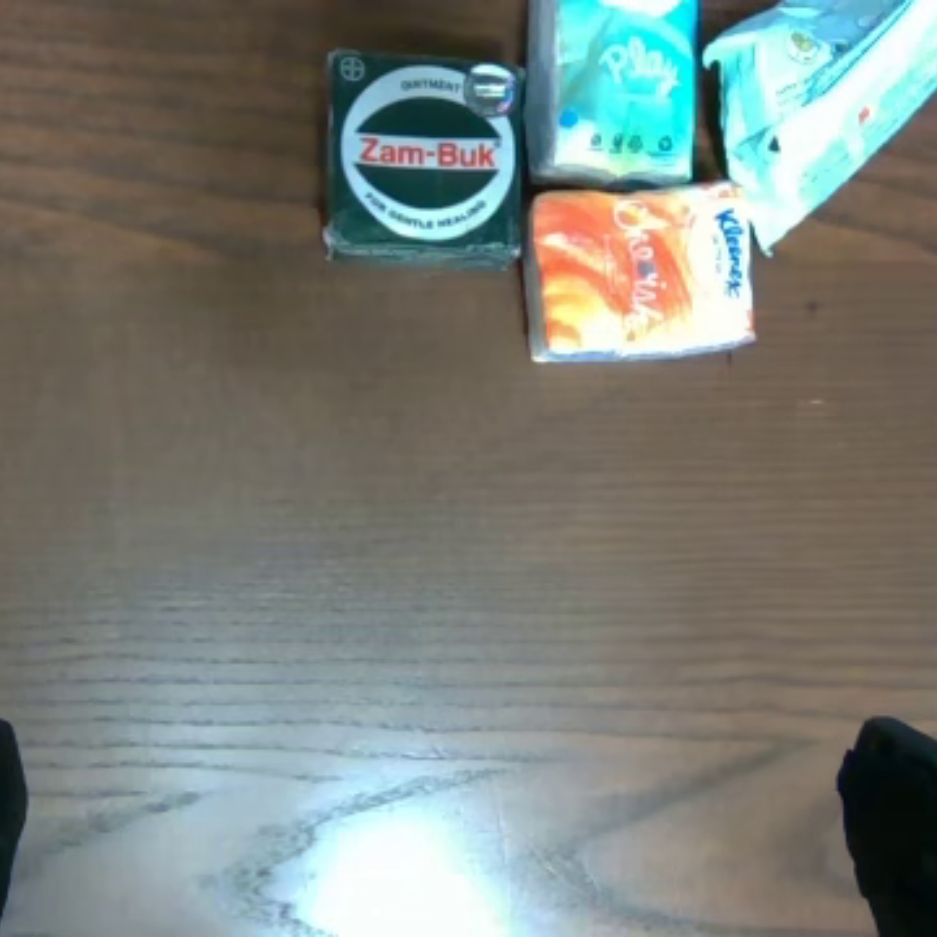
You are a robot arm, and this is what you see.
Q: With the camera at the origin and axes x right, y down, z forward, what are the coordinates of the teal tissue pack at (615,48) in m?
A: (0.059, -0.134, 0.267)
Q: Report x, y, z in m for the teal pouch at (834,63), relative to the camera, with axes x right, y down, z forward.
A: (0.129, -0.129, 0.267)
